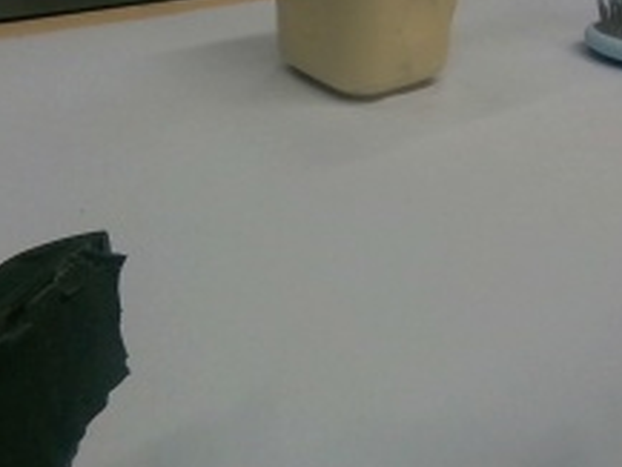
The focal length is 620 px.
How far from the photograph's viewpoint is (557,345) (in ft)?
0.645

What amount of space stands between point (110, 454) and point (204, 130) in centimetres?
18.7

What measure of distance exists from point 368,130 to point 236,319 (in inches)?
5.93

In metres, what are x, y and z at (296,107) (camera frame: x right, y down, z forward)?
(-0.007, -0.069, 0.341)

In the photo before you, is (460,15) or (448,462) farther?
(460,15)

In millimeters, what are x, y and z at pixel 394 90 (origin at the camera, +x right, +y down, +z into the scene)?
(49, -84, 364)

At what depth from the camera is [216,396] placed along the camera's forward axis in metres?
0.180

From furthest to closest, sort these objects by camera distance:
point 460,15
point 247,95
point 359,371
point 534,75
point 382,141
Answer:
point 460,15
point 534,75
point 247,95
point 382,141
point 359,371

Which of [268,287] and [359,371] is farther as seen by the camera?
[268,287]

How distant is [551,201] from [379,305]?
0.350 feet

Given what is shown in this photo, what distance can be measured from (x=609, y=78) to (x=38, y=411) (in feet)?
1.337

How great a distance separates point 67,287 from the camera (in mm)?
80

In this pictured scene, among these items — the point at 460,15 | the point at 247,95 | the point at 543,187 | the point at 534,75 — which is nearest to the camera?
the point at 543,187

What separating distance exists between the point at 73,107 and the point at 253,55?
0.120 m

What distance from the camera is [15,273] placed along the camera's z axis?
80 millimetres

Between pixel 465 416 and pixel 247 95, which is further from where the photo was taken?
pixel 247 95

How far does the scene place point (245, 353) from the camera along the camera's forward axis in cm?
19.4

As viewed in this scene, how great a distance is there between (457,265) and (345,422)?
84 mm

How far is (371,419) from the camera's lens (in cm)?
17.4

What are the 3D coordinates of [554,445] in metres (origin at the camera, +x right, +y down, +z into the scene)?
(0.067, 0.059, 0.166)

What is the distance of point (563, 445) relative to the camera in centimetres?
16.6

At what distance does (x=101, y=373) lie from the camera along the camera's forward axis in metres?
0.087

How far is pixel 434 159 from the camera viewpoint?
0.977ft
